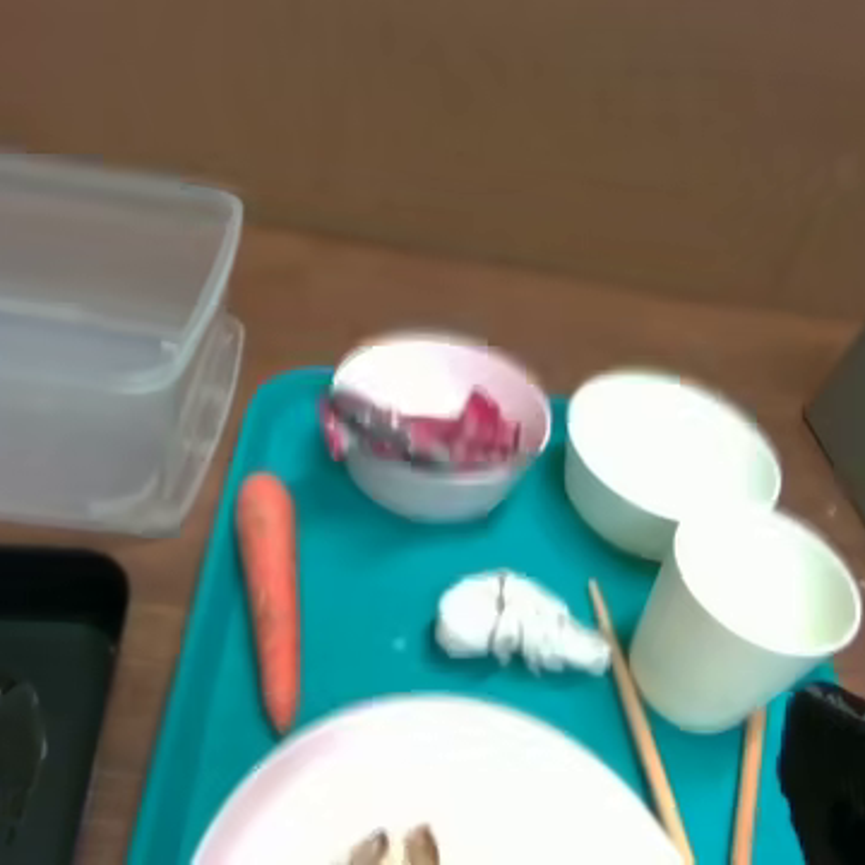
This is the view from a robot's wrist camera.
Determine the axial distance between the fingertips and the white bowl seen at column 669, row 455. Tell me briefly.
345 mm forward.
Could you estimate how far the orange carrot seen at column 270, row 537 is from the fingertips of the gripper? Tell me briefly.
roughly 276 mm
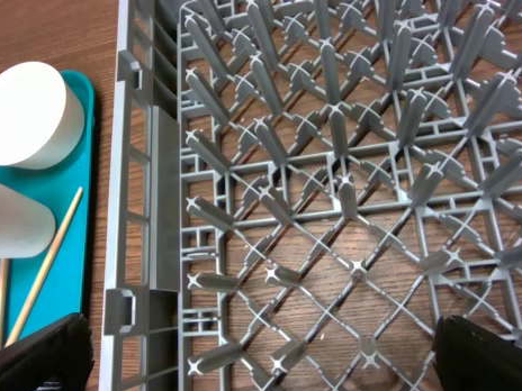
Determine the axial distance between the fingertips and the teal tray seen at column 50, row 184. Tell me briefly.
301 mm forward.
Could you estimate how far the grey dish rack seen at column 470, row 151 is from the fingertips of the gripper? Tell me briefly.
roughly 271 mm
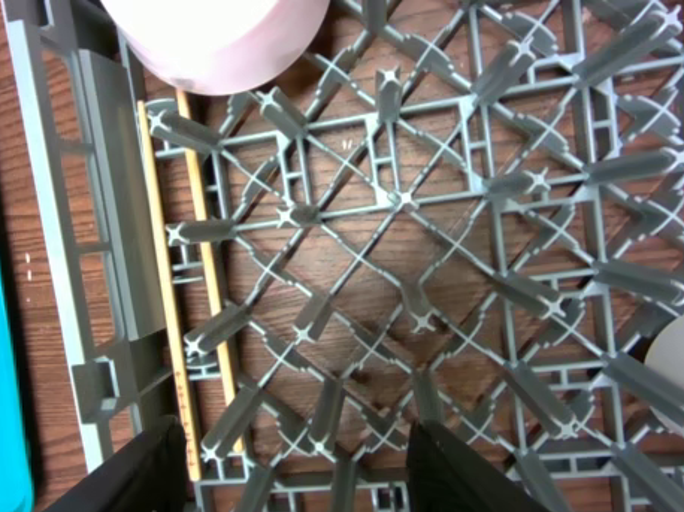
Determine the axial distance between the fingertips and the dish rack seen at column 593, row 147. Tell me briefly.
192 mm forward.
